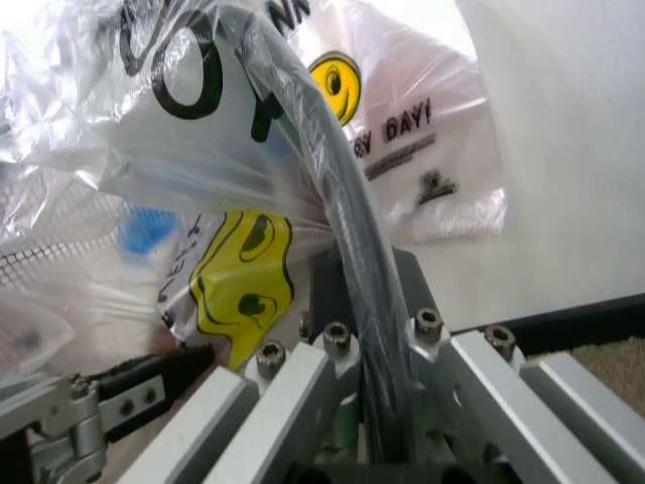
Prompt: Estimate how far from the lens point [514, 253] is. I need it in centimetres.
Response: 41.3 centimeters.

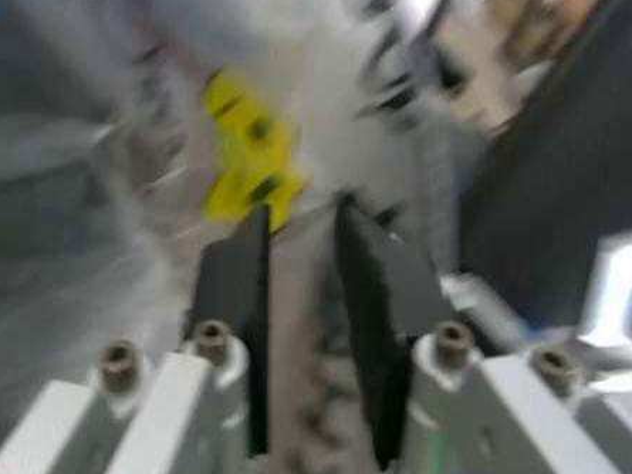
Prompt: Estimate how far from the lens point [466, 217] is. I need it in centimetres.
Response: 75.2 centimeters.

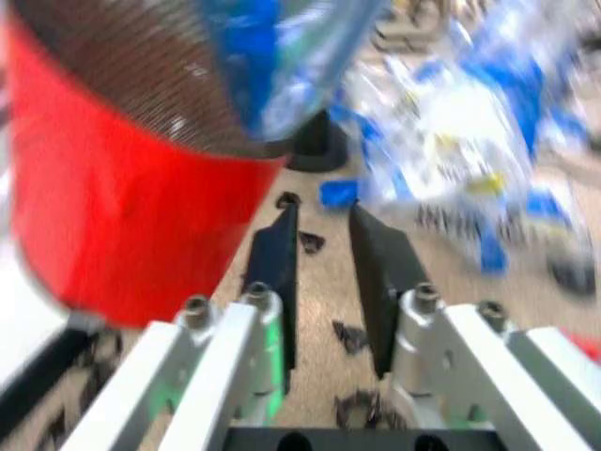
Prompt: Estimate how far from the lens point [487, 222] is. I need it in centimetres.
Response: 55.5 centimeters.

